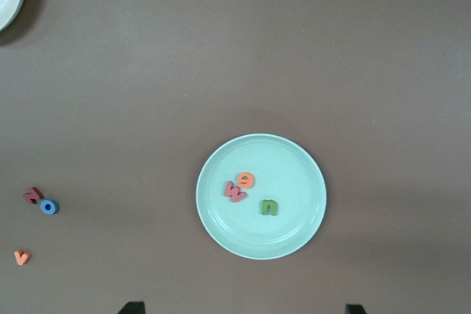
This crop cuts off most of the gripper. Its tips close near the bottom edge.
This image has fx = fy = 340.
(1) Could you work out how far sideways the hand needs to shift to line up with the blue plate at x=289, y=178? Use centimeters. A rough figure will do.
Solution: 4 cm right.
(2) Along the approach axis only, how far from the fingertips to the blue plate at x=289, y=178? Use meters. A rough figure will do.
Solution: Approx. 0.37 m.
